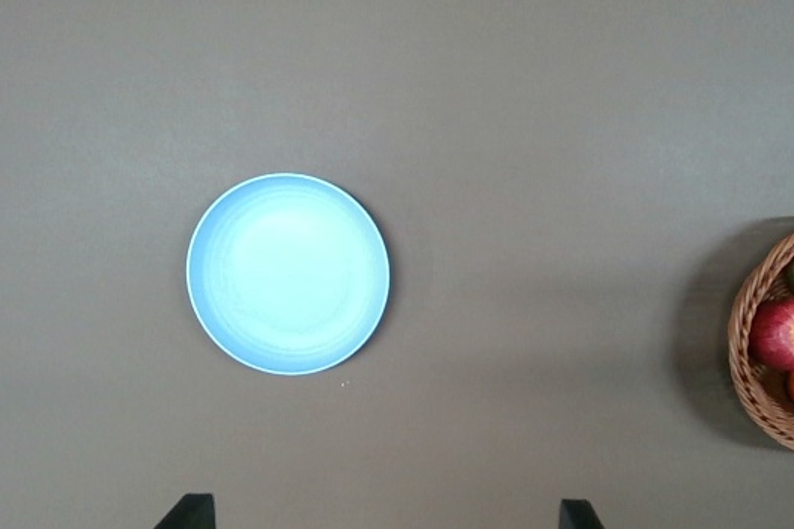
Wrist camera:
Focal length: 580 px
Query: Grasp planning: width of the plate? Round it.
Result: I'd put it at 20 cm.
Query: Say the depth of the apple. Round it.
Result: About 54 cm from the camera.
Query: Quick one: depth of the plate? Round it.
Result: It's roughly 59 cm from the lens.
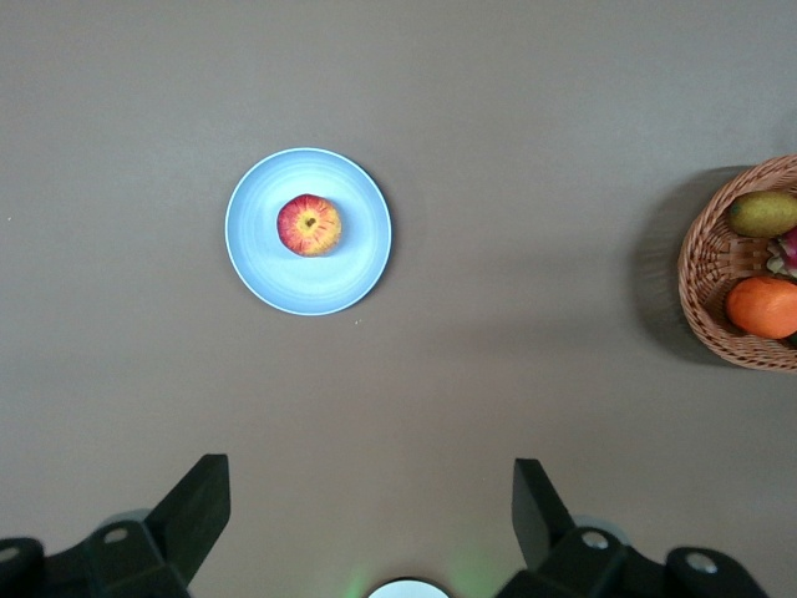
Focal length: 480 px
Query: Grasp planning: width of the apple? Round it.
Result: I'd put it at 7 cm.
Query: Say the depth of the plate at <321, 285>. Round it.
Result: About 60 cm from the camera.
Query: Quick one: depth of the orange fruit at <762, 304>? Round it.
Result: It's roughly 54 cm from the lens.
